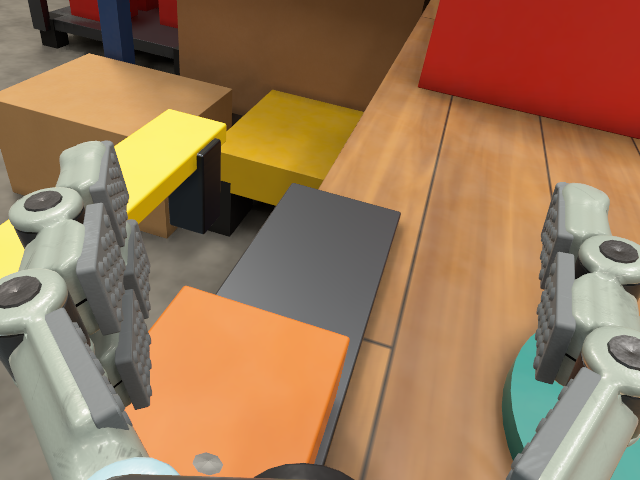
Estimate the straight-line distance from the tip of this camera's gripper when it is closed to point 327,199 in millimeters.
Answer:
286

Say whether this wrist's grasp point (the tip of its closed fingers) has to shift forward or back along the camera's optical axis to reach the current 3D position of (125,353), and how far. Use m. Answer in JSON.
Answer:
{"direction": "back", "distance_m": 0.035}

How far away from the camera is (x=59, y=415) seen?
0.071m

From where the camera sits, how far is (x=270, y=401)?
0.212m

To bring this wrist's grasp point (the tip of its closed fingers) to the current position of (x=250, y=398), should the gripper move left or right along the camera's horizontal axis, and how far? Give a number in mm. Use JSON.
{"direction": "left", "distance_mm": 34}

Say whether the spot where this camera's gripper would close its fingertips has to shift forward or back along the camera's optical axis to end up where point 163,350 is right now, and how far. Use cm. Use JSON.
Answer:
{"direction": "forward", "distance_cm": 8.0}

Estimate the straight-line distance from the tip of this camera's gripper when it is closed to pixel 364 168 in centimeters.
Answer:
36.8

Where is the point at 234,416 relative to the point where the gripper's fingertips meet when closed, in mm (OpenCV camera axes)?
(-39, 81, 59)

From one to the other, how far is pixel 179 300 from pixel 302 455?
9.9 centimetres

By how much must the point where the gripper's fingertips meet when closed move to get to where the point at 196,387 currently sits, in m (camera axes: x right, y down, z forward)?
(-0.057, 0.071, 0.067)

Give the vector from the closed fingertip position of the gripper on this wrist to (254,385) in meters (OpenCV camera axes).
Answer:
(-0.033, 0.072, 0.071)

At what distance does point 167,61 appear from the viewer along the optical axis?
9.565 ft

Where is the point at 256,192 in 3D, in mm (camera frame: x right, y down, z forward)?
(-200, -150, 1585)

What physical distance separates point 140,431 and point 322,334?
0.299 ft

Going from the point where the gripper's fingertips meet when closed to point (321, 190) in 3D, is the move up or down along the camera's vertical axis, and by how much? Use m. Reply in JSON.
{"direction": "up", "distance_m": 0.034}

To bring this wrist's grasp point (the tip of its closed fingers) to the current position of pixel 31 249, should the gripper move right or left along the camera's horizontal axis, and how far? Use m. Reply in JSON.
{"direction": "left", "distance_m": 0.064}

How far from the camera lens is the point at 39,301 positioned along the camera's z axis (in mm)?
85

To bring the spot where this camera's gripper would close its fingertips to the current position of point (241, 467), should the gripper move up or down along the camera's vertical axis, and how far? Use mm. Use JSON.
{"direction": "down", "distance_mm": 94}

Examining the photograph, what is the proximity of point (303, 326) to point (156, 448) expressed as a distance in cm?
8.7

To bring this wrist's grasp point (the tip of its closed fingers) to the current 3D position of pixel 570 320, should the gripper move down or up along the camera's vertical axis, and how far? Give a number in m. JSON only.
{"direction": "down", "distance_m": 0.025}
